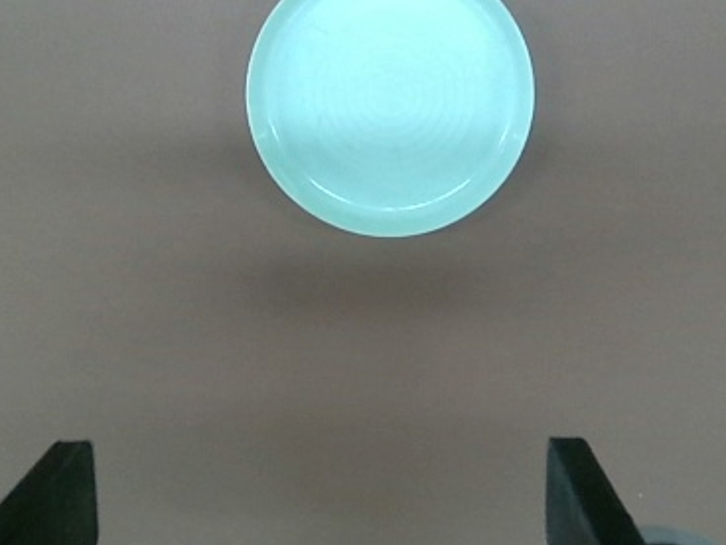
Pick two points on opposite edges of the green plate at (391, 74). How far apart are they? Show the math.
Actual size ≈ 18.4 cm
Edge pixels: (247, 93), (533, 93)
Size in pixels = 533 - 247 = 286 px
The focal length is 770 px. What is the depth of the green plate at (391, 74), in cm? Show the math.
Distance = focal length * actual size / size in pixels = 770 * 18.4 / 286 = 49.5 cm
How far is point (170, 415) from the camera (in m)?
0.555
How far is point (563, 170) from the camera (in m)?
0.514
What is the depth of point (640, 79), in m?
0.501
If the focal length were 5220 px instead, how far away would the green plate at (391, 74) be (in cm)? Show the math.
Distance = focal length * actual size / size in pixels = 5220 * 18.4 / 286 = 335.8 cm
